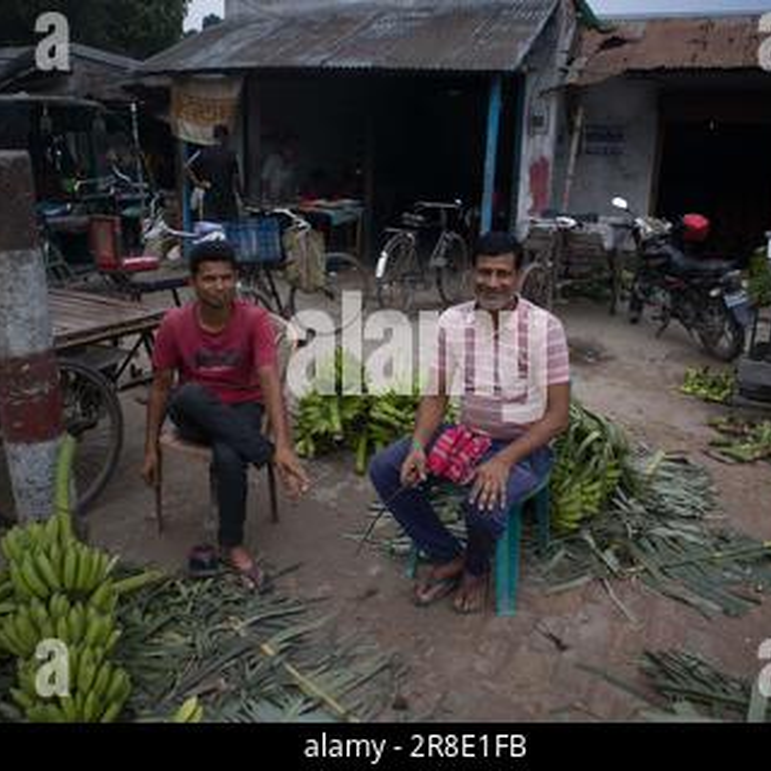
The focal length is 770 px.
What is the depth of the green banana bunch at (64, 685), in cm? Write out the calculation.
Opposite edges: (11, 688), (131, 688)
True size ≈ 38.5 cm
Apparent size = 131 - 11 = 120 px
Distance = focal length · true size / apparent size = 770 · 38.5 / 120 = 247.0 cm
